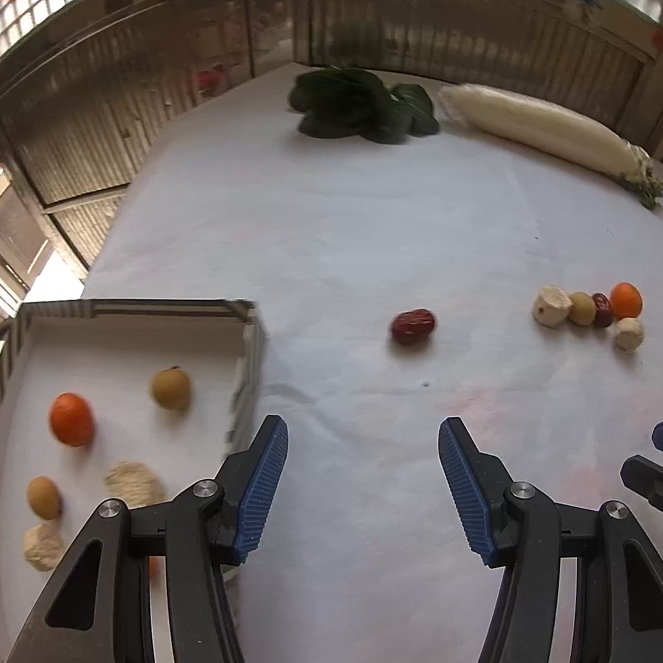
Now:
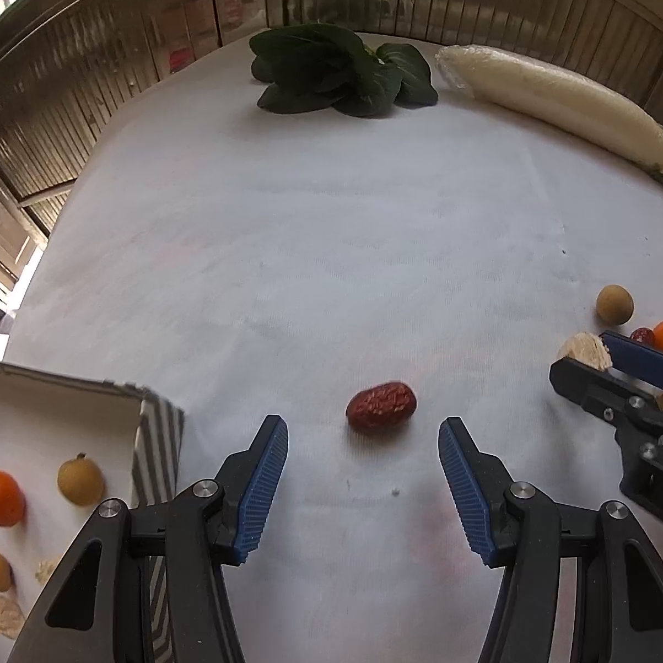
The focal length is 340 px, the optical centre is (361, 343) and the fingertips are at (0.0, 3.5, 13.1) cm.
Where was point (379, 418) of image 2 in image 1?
[413, 327]
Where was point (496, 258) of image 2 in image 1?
[487, 241]
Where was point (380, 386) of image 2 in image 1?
[412, 311]
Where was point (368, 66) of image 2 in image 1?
[387, 103]
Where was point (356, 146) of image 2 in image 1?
[379, 165]
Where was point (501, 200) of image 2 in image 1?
[490, 203]
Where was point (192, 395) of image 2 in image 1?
[273, 325]
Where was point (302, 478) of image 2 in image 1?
[357, 376]
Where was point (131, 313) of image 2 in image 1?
[215, 273]
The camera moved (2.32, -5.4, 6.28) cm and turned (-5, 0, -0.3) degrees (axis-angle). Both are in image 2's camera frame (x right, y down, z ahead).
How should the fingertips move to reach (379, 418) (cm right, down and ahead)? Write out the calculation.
Match in image 1: (413, 327)
Lens distortion: small
With the camera's turn undone = (413, 327) rotated by (5, 0, 0.3) degrees = (414, 297)
Parallax in y = 297 - 418 = -121 px
Pixels from centre = 297 - 343 = -46 px
Depth = (focal length * move down - pixels from centre * move ahead) / parallax = (340 * (-5.4) - (-46) * 6.28) / (-121) = (-1836 - (-288.88)) / (-121) = -1547.12 / (-121) = 12.8 cm
Right of the camera = (x - centre x) * depth / focal length = (379 - 361) * 12.8 / 340 = 0.7 cm
Down from the camera = (y - centre y) * depth / focal length = (418 - 343) * 12.8 / 340 = 2.8 cm
Offset = (right, down, depth) - fingertips = (0.7, 2.8, 12.8) - (0.0, 3.5, 13.1) = (0.7, -0.7, -0.3) cm
Would the fingertips close on that exact spot? yes
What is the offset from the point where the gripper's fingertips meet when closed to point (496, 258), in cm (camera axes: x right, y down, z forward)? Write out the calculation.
Match in image 1: (487, 241)
Lens distortion: too large to triangulate
Estimated depth ≈ 17.9 cm
Right of the camera ≈ 7.7 cm
Down from the camera ≈ -4.8 cm
Offset = (right, down, depth) - fingertips = (7.7, -4.8, 17.9) - (0.0, 3.5, 13.1) = (7.7, -8.3, 4.8) cm
Would the fingertips close on that exact spot? no
